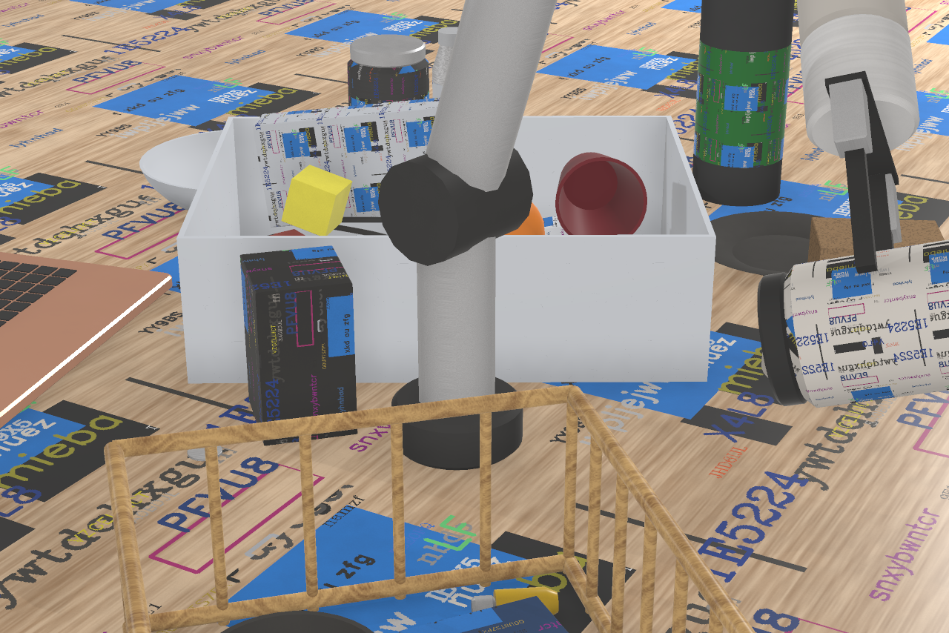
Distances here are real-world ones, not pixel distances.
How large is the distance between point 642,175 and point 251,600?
0.68m

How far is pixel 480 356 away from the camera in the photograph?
1158 millimetres

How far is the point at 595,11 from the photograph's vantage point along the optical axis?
2.37 meters

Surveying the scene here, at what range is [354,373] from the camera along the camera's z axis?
3.926 feet

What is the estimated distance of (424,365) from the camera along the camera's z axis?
1.17m

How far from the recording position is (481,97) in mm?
1057

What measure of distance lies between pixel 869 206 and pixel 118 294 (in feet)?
2.37

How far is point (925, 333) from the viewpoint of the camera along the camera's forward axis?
0.89m

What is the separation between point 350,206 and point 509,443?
35.7cm

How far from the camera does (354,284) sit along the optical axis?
4.136 feet

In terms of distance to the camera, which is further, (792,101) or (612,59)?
(612,59)

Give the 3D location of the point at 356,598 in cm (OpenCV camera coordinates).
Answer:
(-7.1, 17.0, 101.3)

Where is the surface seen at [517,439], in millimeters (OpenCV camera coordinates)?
(31, 87, 1187)

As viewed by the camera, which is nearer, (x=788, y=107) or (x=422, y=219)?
(x=422, y=219)

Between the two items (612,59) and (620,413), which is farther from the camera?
(612,59)

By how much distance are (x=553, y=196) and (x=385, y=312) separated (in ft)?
1.08

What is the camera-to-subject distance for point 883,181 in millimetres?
1026
